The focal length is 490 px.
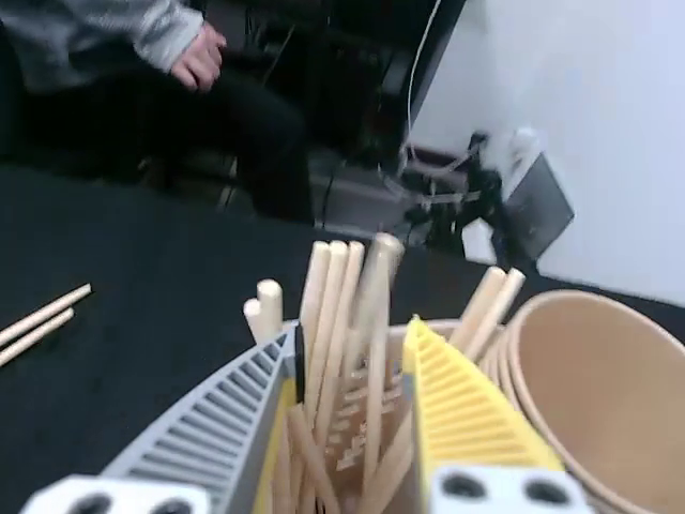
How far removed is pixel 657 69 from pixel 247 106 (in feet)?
2.46

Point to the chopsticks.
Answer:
(343, 311)

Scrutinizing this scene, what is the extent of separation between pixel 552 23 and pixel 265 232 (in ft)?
3.85

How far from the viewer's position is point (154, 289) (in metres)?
0.34

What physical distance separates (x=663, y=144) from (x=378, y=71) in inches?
30.37

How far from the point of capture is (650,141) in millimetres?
885

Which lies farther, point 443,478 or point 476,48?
point 476,48

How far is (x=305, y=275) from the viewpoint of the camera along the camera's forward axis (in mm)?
383

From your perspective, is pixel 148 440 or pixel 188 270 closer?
pixel 148 440

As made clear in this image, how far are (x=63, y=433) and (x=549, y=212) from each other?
1.11m

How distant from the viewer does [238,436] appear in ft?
0.29

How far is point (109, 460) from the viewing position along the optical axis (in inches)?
10.39

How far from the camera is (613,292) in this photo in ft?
1.52

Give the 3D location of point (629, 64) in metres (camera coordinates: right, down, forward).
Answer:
(0.591, -0.367, 0.958)

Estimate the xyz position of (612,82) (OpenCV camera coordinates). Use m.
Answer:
(0.579, -0.344, 0.998)

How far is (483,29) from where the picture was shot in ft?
4.32

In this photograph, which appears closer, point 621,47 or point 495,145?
point 621,47

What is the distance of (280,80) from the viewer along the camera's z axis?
144.8cm
